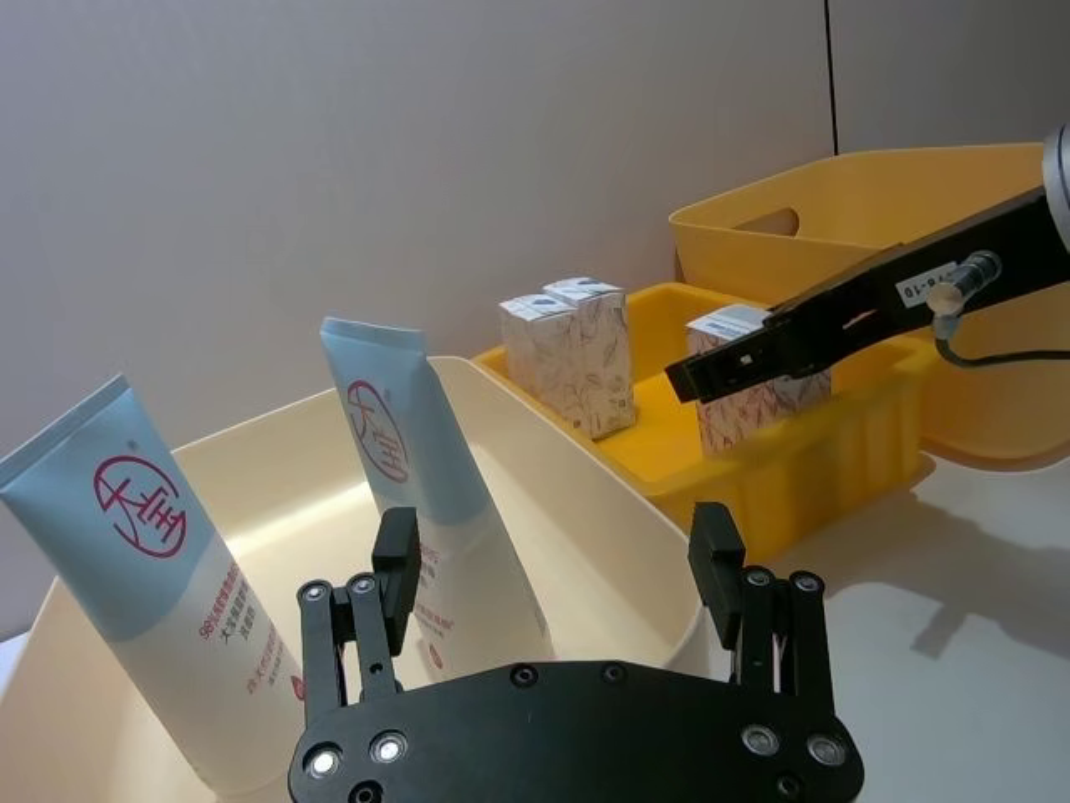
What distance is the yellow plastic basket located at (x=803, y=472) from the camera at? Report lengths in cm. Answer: 30.4 cm
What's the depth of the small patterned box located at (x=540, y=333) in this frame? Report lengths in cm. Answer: 41.2 cm
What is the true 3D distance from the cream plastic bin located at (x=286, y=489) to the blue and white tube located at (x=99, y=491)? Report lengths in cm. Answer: 26.8 cm
